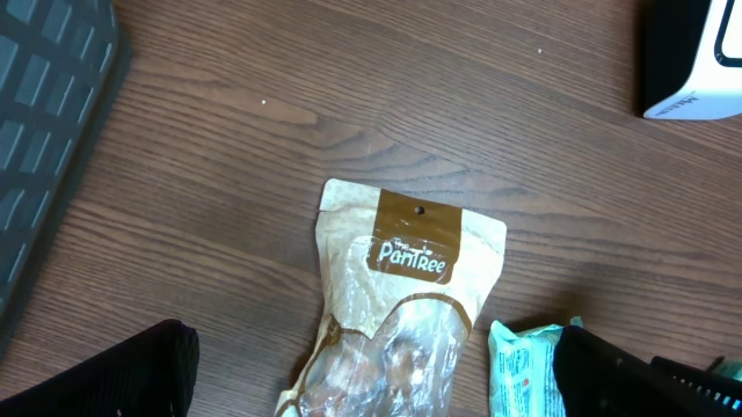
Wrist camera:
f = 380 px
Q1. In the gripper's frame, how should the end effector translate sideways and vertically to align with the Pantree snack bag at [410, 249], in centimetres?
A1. right by 2.9, down by 7.9

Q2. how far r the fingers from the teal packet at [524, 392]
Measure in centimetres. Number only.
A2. 25.0

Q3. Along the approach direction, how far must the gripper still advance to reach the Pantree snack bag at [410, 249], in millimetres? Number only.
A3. 169

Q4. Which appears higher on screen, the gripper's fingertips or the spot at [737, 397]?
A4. the gripper's fingertips

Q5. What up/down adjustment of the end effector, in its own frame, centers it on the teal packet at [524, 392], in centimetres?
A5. down by 18.1

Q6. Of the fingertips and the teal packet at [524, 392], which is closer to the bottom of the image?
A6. the teal packet at [524, 392]

